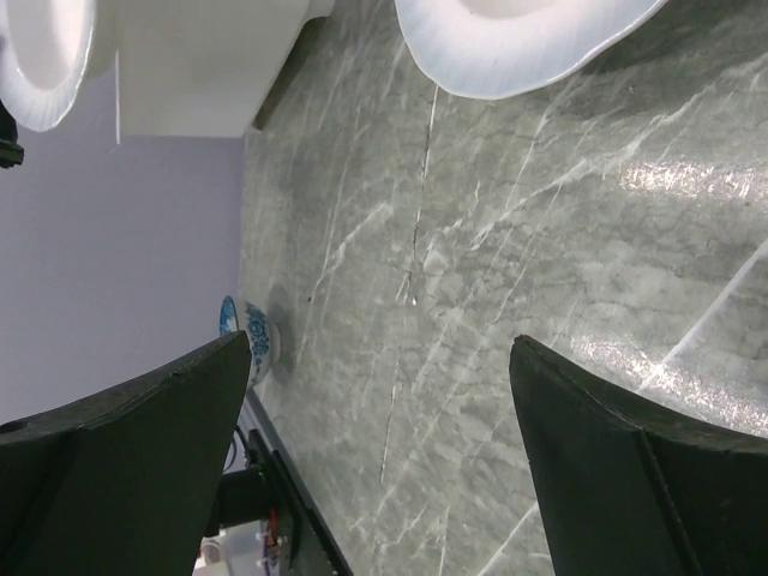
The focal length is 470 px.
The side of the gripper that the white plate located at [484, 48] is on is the right.
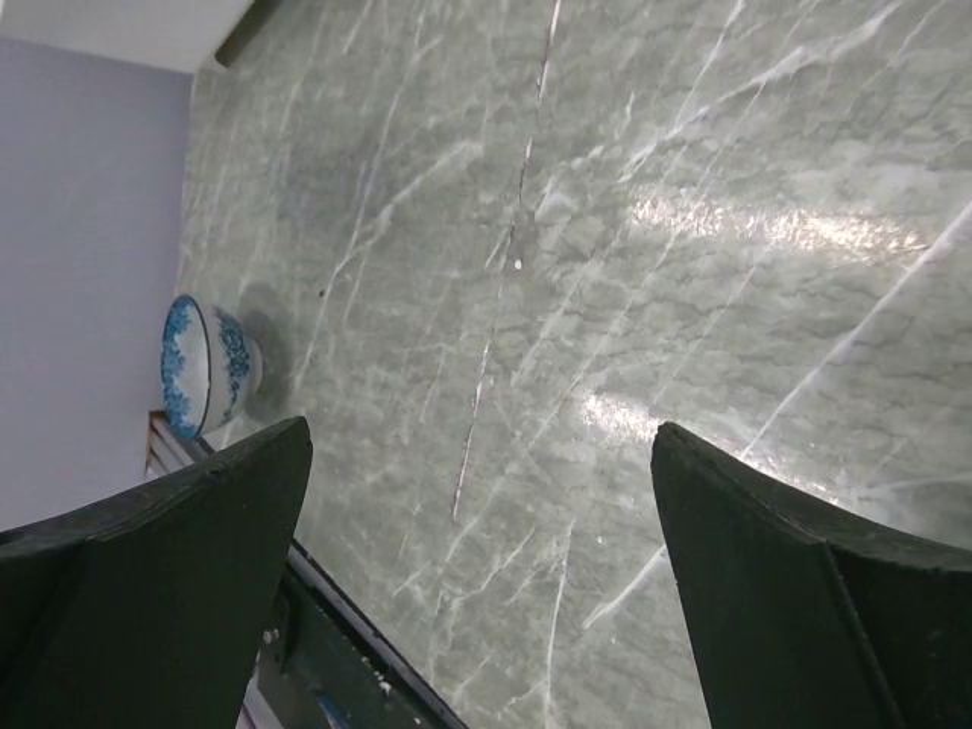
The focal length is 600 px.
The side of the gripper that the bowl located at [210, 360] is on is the left.
